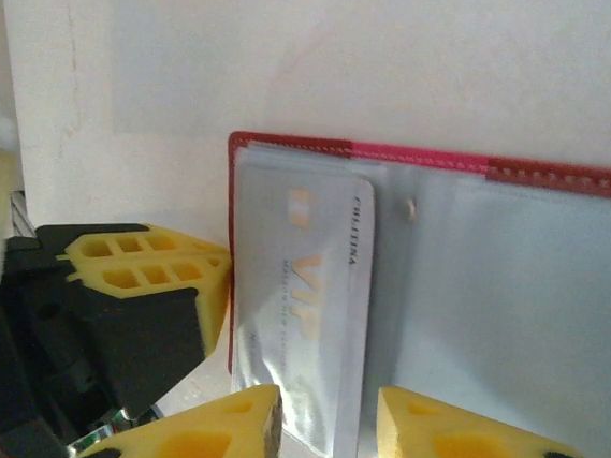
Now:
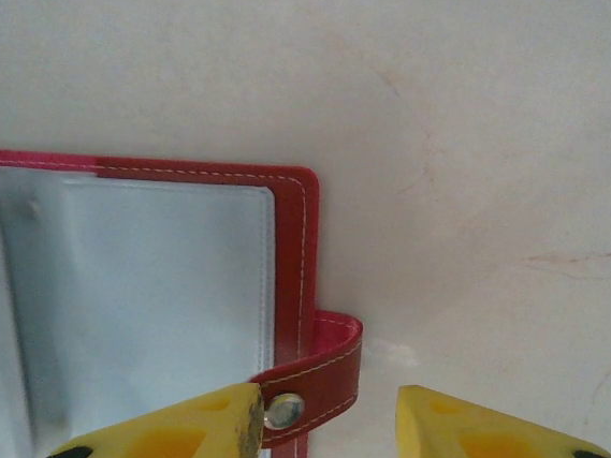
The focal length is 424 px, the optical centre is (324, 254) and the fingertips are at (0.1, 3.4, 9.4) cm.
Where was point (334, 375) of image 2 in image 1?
out of view
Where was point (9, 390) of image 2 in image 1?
[347, 375]
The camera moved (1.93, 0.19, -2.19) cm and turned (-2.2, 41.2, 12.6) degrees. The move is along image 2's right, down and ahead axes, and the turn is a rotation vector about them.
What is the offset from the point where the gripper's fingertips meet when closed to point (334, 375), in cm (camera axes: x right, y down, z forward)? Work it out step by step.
In image 1: out of view, so can't triangulate
Depth by eye ≈ 10.9 cm
Right of the camera = (x − centre x) × depth / focal length = (334 − 324) × 10.9 / 424 = 0.3 cm
Down from the camera = (y − centre y) × depth / focal length = (375 − 254) × 10.9 / 424 = 3.1 cm
From the fingertips = (right, down, depth) − fingertips = (0.3, 3.1, 10.9) − (0.1, 3.4, 9.4) = (0.2, -0.3, 1.5) cm
If I closed now, would that point be between the fingertips? maybe
